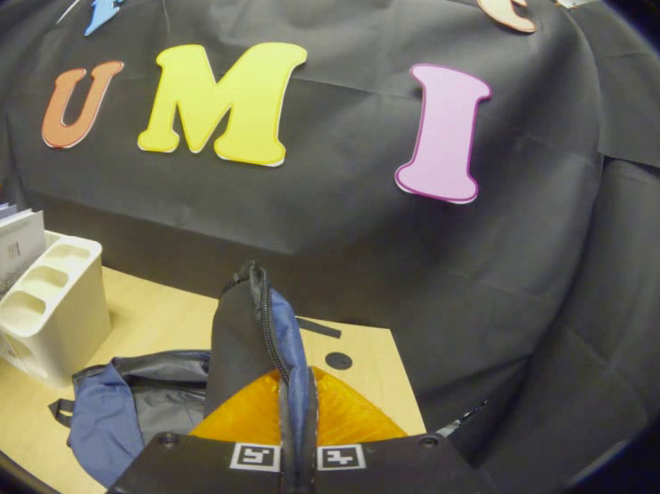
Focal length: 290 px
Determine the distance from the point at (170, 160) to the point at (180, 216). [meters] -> ~0.149 m.
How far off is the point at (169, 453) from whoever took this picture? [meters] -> ~0.051 m.
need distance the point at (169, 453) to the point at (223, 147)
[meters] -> ~0.595 m.
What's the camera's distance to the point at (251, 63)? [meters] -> ~0.478 m.
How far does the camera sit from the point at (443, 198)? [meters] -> ~0.510 m.
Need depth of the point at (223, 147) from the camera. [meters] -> ~0.537 m.
